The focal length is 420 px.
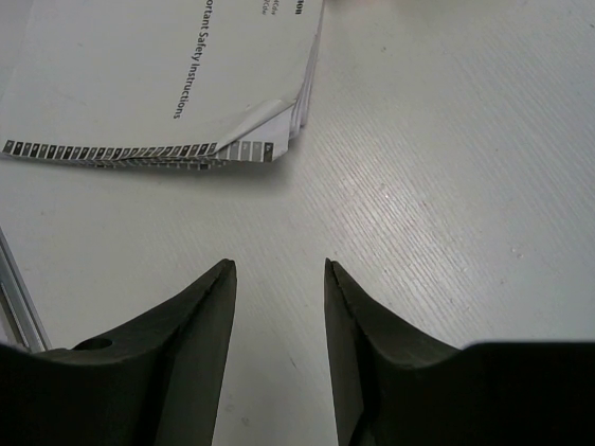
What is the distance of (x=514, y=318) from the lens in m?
0.28

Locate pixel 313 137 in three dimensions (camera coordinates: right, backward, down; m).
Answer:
(0.013, -0.322, -0.067)

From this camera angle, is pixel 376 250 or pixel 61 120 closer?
pixel 376 250

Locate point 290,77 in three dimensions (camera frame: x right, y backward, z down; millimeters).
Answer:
(-5, -306, -107)

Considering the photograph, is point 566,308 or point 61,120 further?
point 61,120

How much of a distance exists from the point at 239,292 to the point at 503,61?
0.879ft

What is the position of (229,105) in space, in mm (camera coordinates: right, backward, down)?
(-51, -309, -88)

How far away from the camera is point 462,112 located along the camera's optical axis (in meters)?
0.31

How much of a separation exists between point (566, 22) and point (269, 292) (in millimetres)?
309

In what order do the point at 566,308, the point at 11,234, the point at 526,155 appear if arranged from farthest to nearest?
the point at 11,234, the point at 526,155, the point at 566,308

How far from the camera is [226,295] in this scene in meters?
0.13

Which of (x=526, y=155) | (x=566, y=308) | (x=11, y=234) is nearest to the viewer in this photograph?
(x=566, y=308)

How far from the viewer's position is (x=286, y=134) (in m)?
0.28

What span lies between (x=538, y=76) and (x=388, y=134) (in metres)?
0.12

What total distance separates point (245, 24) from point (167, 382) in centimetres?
32.7

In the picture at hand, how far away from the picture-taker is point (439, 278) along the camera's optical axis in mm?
295

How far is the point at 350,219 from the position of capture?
0.31 m

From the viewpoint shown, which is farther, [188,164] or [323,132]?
[323,132]

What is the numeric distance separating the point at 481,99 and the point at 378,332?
0.938 feet

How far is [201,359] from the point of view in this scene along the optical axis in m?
0.10

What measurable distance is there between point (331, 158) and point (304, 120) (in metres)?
0.04

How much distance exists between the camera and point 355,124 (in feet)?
1.05

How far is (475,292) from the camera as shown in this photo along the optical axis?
11.44 inches
